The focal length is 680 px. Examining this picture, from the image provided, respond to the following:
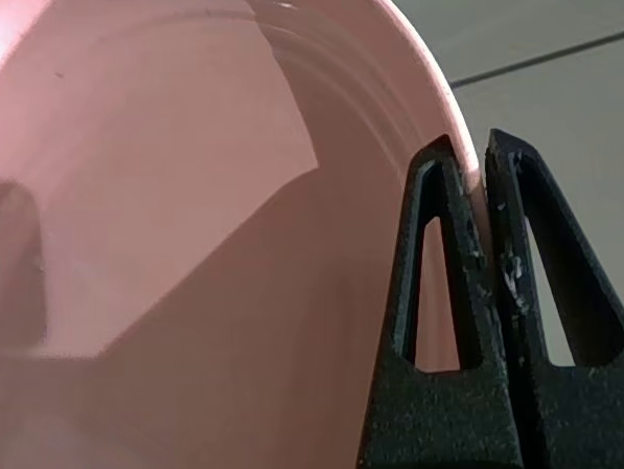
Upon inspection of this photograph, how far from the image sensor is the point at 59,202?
216 millimetres

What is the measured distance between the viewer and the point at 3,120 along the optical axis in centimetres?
21.1

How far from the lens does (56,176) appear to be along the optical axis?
21.4 cm

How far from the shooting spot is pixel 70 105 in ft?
0.69

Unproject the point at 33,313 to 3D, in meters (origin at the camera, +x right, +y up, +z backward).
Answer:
(-0.079, -0.022, -0.218)

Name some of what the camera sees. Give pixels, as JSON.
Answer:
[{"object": "pink plate", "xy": [86, 228]}]

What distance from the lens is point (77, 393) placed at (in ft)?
0.71

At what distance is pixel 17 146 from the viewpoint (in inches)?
8.39

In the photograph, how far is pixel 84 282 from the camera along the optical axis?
215 millimetres

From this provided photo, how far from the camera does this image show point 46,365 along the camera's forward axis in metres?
0.22
